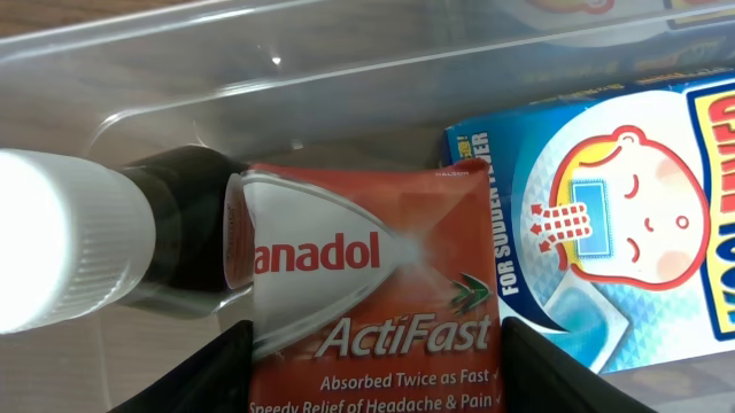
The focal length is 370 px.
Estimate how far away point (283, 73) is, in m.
0.175
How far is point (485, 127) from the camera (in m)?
0.140
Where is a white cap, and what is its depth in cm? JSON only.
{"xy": [77, 225], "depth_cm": 6.1}
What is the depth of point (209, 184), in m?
0.108
